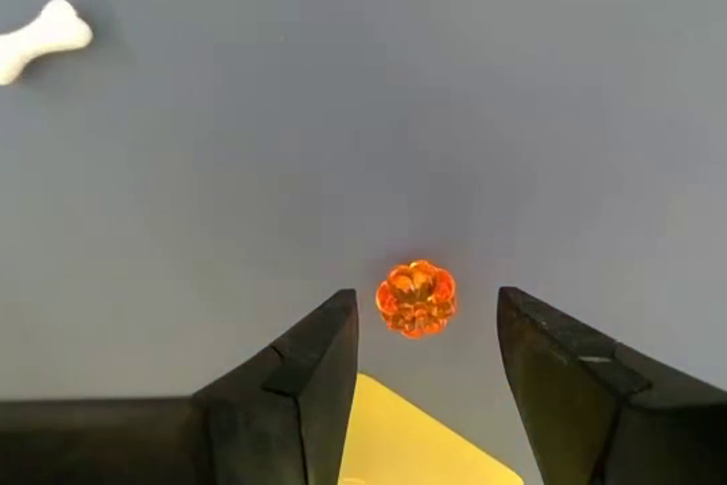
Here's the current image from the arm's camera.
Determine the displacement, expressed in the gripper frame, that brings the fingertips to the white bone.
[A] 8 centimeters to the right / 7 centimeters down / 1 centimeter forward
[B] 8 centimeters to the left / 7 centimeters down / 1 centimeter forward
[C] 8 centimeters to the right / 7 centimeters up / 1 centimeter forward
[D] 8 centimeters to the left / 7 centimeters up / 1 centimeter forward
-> [D] 8 centimeters to the left / 7 centimeters up / 1 centimeter forward
